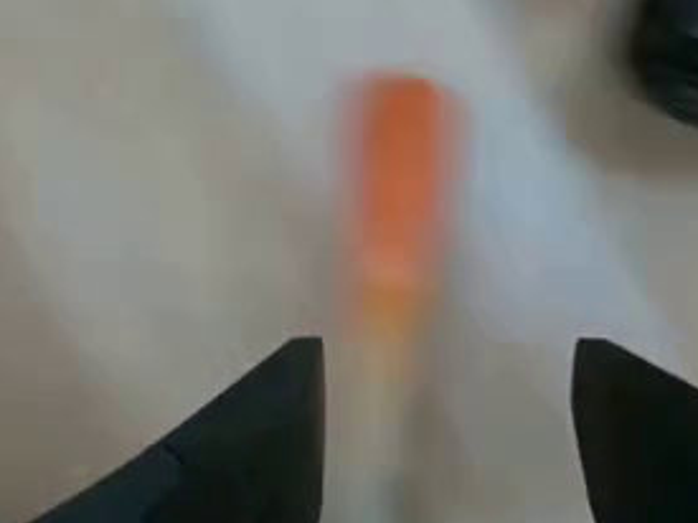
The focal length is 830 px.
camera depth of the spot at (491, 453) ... 140 mm.
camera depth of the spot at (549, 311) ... 140 mm.
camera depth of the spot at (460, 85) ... 143 mm.
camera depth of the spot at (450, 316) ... 141 mm.
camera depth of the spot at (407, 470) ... 141 mm.
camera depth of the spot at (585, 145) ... 141 mm.
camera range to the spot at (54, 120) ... 148 mm.
